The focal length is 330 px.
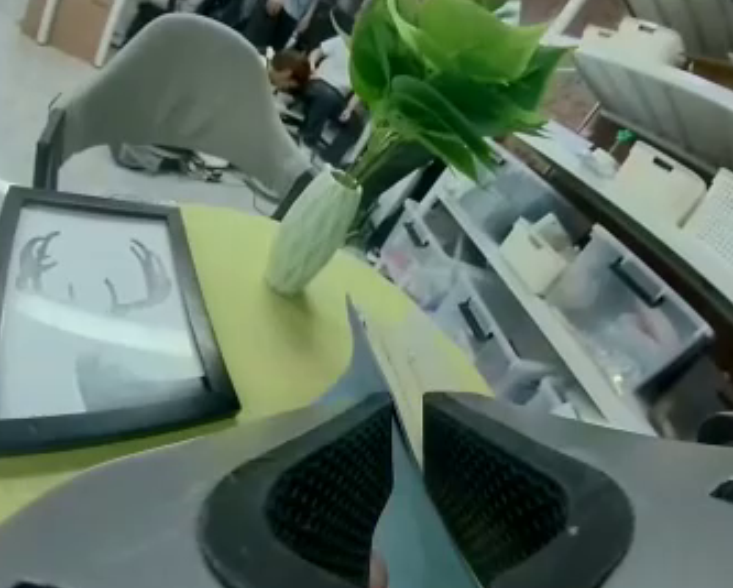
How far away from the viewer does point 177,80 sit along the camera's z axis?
0.532 metres

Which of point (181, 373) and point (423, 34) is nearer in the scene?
point (423, 34)

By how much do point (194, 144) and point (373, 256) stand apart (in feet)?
4.155

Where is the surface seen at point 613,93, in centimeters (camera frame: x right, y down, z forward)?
(109.8, -85.3, 106.2)

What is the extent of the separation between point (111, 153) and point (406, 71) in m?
1.667

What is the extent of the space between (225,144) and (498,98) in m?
0.699

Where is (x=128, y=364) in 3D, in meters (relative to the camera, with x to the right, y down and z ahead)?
(-0.147, 0.048, 0.189)

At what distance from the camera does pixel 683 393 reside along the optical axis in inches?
26.10

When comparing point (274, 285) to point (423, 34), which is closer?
point (423, 34)

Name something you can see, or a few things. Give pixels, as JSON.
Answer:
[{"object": "dark cover", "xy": [432, 575]}]

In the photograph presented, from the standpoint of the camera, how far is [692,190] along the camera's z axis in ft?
2.002

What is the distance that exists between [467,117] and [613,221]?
61.75 inches

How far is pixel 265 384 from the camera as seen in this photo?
0.817 feet

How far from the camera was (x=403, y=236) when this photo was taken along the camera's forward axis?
1.401 m

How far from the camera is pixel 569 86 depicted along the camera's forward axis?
62.21 inches

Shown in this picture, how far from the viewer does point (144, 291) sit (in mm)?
227

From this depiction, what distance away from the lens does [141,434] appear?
0.170m

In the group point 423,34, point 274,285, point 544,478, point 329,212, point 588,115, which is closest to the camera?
point 544,478
